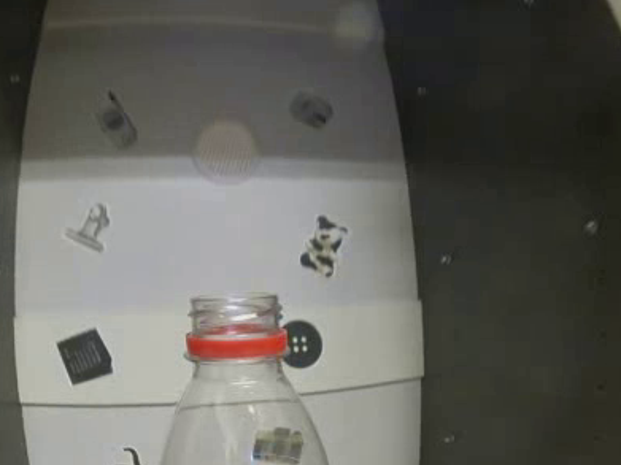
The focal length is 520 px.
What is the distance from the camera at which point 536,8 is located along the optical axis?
0.817ft

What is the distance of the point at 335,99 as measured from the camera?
1.475ft

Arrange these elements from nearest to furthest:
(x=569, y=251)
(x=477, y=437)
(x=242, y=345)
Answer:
(x=242, y=345)
(x=569, y=251)
(x=477, y=437)

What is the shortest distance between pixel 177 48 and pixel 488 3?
27.3 cm

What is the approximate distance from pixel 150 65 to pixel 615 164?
1.230ft

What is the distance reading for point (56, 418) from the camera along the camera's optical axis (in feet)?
1.092

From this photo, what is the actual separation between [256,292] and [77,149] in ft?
0.658

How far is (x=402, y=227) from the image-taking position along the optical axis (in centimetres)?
43.2

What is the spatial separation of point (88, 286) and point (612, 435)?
1.209 feet

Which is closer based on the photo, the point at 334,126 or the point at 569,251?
the point at 569,251

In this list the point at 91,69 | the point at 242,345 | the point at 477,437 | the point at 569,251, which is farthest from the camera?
the point at 91,69

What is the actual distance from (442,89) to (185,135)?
0.214m

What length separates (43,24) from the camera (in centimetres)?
38.4

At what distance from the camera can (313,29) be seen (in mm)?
459

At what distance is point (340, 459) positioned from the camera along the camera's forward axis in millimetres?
387

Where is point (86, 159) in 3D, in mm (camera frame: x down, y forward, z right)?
(-70, 381, -181)

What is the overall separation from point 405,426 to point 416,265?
15.5 cm

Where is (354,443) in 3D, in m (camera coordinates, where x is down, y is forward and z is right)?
(0.200, 0.390, 0.042)

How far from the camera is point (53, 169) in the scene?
37.1cm

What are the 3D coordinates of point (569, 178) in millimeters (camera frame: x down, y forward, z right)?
(-34, 243, 138)

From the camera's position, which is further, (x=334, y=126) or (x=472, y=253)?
(x=334, y=126)

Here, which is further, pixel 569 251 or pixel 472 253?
pixel 472 253

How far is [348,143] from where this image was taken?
1.451 ft
